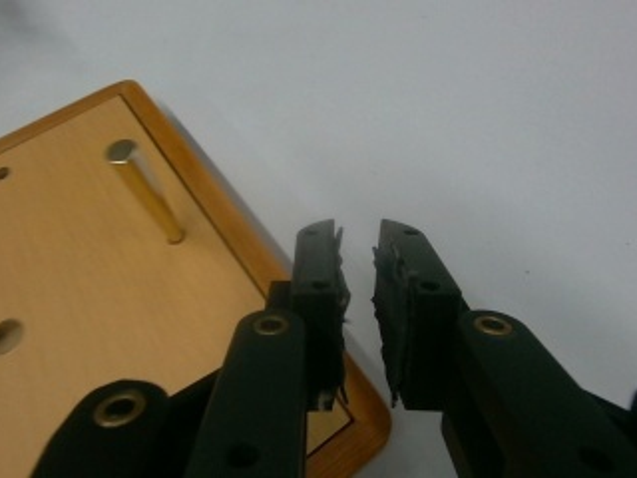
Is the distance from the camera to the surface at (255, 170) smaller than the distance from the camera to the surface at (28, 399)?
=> no
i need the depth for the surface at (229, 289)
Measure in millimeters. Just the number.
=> 127
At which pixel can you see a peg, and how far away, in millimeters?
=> (146, 196), 116mm
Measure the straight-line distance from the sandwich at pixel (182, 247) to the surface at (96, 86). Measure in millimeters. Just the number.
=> not in view
